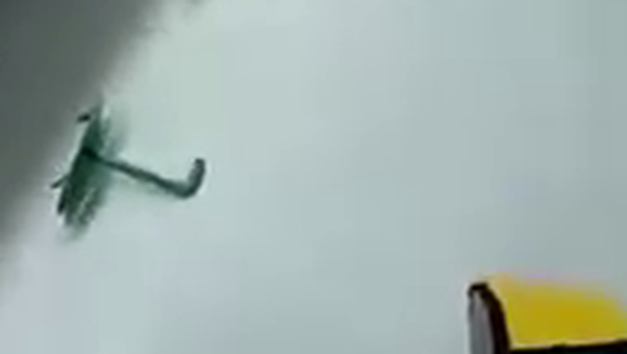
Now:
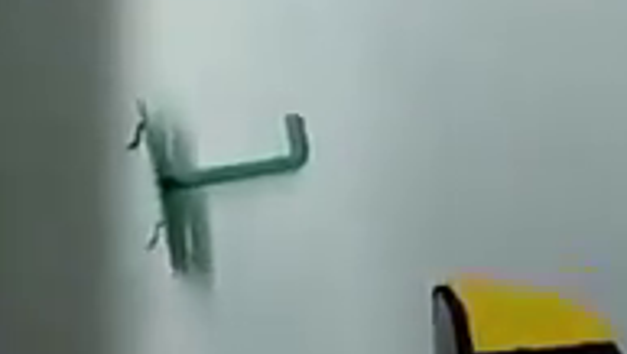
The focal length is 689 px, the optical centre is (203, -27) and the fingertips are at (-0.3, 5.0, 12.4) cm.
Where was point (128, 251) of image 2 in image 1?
[36, 181]
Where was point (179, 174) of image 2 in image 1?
[102, 154]
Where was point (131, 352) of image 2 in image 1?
out of view
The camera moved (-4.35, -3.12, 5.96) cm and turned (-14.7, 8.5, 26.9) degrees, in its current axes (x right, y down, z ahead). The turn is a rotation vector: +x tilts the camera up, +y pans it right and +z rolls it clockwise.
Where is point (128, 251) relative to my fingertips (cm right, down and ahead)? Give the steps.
Same point in image 1: (36, 181)
Lens distortion: significant, but it mostly cancels in the depth
With the camera's turn undone = (36, 181) rotated by (14.7, -8.5, -26.9) degrees = (11, 83)
Shift in y = 83 - 251 = -168 px
Pixels from centre = 83 - (-27) = 110 px
Depth = (focal length · move down - pixels from centre · move ahead) / shift = (689 · (-3.12) - 110 · 5.96) / (-168) = (-2149.68 - 655.6) / (-168) = -2805.28 / (-168) = 16.7 cm
Right of the camera ≈ -1.9 cm
Down from the camera ≈ 7.2 cm
Offset = (right, down, depth) - fingertips = (-1.9, 7.2, 16.7) - (-0.3, 5.0, 12.4) = (-1.6, 2.2, 4.3) cm
Would closing now pinch that exact spot? no
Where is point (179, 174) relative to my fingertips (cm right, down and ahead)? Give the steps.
Same point in image 1: (102, 154)
Lens distortion: small
With the camera's turn undone = (102, 154) rotated by (14.7, -8.5, -26.9) degrees = (56, 30)
Shift in y = 30 - 174 = -144 px
Pixels from centre = 30 - (-27) = 57 px
Depth = (focal length · move down - pixels from centre · move ahead) / shift = (689 · (-3.12) - 57 · 5.96) / (-144) = (-2149.68 - 339.72) / (-144) = -2489.4 / (-144) = 17.3 cm
Right of the camera ≈ -0.6 cm
Down from the camera ≈ 5.2 cm
Offset = (right, down, depth) - fingertips = (-0.6, 5.2, 17.3) - (-0.3, 5.0, 12.4) = (-0.3, 0.2, 4.9) cm
Would closing now pinch that exact spot? no
